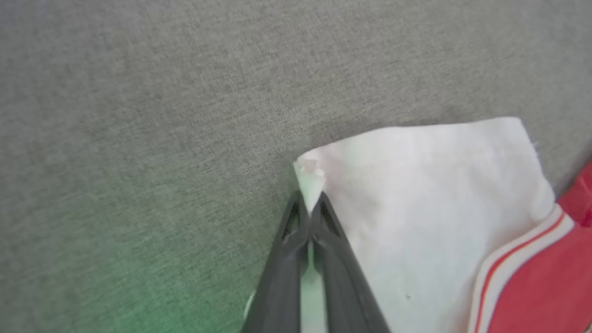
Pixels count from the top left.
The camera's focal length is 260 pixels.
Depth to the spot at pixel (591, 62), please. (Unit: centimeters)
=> 18.6
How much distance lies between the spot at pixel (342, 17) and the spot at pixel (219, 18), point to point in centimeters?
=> 5.9
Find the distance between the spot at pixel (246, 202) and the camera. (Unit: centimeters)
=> 10.8
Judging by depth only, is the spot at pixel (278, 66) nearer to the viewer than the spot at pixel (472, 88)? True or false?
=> true
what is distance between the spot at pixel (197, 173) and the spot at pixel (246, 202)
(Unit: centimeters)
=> 2.2
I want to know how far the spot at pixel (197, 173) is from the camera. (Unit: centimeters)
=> 10.5
